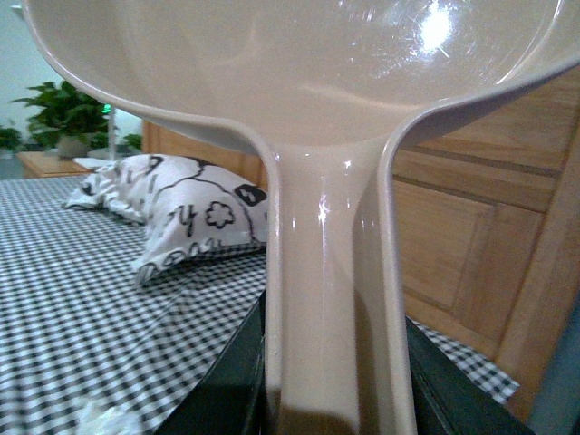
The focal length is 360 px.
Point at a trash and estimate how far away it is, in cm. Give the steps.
Location: (102, 419)
Endpoints: (78, 416), (140, 416)
Span in the image = 140 - 78 = 62 px
Real span ~ 6.9 cm
Depth = focal length * real span / span in the image = 360 * 6.9 / 62 = 40.1 cm
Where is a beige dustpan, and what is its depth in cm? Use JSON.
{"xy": [300, 72], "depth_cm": 16.6}
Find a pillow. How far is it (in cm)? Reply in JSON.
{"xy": [181, 212], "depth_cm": 68.9}
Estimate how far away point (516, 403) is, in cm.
58.4
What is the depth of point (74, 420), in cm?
39.9
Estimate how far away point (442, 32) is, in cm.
15.8
